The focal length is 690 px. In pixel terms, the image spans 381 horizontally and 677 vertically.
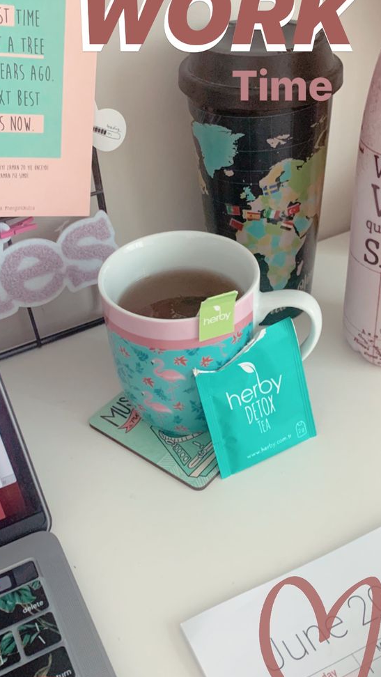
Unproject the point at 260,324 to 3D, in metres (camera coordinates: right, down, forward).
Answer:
(0.06, -0.01, 0.57)

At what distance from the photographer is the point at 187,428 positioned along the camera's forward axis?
1.57 ft

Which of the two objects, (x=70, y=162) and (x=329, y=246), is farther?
(x=329, y=246)

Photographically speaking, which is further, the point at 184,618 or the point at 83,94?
the point at 83,94

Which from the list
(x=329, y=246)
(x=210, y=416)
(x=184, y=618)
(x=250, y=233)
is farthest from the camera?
(x=329, y=246)

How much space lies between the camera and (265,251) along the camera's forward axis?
0.55m

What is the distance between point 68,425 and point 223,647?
0.68 feet

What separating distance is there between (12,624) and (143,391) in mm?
165

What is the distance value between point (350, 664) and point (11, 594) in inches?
7.5

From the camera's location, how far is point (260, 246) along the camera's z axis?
55 centimetres

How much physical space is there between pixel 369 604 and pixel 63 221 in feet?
1.19

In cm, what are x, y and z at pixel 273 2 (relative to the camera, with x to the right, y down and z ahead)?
(6, -26, 54)

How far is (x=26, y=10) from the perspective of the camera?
1.47 feet

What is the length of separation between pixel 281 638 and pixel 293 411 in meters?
0.16

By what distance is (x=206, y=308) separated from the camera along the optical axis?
42cm

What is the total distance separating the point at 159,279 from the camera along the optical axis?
50 cm

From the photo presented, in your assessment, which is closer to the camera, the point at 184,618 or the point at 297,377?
the point at 184,618

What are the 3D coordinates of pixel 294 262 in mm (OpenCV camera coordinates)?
(85, -63, 566)

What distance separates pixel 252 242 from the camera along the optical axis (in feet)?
1.79

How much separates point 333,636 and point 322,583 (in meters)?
0.03

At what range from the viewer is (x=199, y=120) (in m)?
0.50

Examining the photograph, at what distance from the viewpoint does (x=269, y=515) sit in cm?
44

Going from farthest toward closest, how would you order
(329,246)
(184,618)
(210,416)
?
1. (329,246)
2. (210,416)
3. (184,618)
